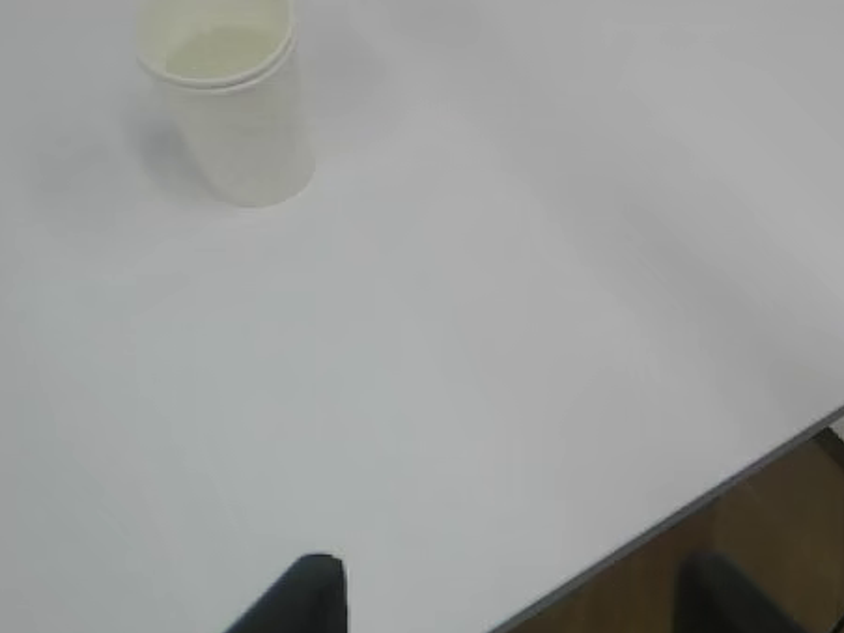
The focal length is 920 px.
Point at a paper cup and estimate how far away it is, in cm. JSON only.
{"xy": [215, 19], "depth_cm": 42.0}
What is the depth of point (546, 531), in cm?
35.9
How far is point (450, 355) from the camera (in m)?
0.398
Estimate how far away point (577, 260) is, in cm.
42.5
